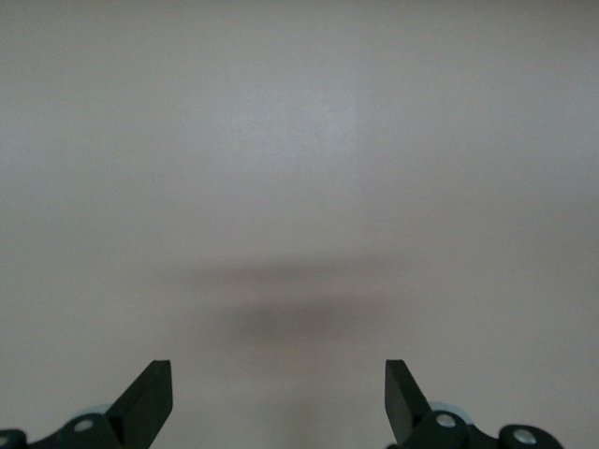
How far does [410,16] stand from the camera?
0.540m

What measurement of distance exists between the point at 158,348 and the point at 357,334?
0.328 meters

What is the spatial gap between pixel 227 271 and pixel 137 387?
461 millimetres

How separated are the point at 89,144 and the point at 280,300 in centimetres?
38.3

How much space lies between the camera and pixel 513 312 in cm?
60.2

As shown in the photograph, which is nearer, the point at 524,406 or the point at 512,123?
the point at 512,123

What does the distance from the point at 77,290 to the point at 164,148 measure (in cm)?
27.1

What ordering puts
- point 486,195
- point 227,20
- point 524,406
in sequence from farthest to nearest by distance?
point 524,406 > point 486,195 > point 227,20

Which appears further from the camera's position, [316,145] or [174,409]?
[174,409]

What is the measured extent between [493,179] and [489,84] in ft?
0.478

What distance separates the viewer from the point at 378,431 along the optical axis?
62.3 cm

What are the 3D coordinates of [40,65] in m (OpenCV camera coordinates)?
(-0.390, -0.242, 0.536)

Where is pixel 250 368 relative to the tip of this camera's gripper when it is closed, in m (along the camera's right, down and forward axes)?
(-0.076, 0.170, 0.439)

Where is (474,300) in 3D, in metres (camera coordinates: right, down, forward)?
(0.286, 0.120, 0.597)

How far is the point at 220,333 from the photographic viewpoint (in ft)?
1.948

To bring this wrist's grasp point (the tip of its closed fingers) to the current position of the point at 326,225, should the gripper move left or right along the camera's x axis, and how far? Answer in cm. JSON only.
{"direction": "right", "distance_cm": 4.8}

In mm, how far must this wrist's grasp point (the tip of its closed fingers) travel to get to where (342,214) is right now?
425

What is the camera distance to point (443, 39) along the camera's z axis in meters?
0.545

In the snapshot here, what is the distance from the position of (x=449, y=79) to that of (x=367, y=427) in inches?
23.14

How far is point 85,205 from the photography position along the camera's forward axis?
0.564 metres

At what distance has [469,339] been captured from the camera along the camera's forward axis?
0.606 m

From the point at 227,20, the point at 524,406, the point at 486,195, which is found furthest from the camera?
the point at 524,406

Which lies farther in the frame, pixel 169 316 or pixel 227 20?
pixel 169 316

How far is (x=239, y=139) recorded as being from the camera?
0.556m

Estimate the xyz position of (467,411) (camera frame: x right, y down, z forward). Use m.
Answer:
(0.285, 0.316, 0.622)

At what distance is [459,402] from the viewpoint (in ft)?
2.032

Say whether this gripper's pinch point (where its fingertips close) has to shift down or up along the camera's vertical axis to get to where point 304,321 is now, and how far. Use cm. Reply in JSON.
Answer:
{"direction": "down", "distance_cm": 9.0}
